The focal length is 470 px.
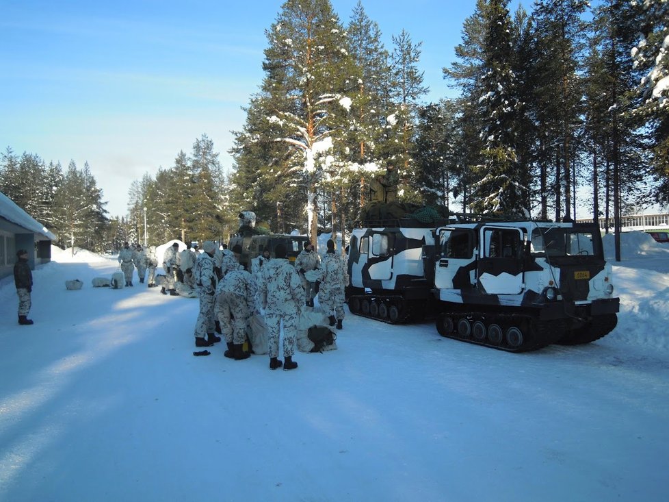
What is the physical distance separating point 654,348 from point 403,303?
4.96 meters

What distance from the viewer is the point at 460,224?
1016 centimetres

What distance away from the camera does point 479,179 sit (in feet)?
88.1

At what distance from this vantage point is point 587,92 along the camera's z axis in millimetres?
22203

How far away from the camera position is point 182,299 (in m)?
16.0

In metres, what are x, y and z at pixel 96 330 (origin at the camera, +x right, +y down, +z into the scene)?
(-5.34, 1.78, 10.54)

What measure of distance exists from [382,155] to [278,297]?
26476 mm

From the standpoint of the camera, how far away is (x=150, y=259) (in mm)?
20703

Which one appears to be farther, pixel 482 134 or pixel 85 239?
pixel 85 239

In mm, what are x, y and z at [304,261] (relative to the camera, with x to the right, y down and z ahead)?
(-725, 244, 11164)

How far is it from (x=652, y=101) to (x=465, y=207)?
20.6m

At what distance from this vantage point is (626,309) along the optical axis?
33.9 ft

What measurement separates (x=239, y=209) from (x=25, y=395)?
122 feet

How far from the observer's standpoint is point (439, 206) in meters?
12.6

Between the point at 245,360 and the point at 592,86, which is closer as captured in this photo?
the point at 245,360

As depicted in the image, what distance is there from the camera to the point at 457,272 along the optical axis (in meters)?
9.84

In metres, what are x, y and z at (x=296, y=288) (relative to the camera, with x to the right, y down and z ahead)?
(-0.59, 0.58, 7.27)

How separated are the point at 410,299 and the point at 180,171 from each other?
57.6 metres

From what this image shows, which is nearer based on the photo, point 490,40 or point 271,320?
point 271,320

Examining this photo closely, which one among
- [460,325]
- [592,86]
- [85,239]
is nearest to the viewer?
[460,325]

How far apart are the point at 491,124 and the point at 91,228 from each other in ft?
218

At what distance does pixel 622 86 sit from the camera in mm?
19969

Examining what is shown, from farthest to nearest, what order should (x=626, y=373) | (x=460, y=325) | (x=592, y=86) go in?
(x=592, y=86) → (x=460, y=325) → (x=626, y=373)
